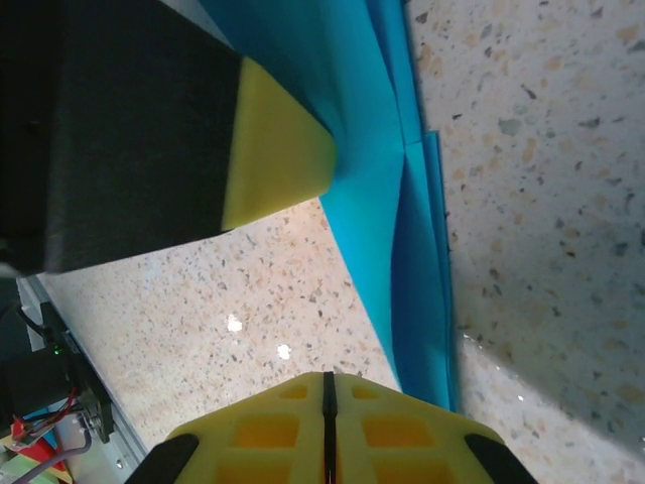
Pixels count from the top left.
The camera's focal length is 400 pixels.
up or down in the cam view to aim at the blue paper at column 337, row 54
up
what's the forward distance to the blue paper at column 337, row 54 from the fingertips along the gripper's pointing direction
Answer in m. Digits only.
0.05
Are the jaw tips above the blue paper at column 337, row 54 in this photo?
no
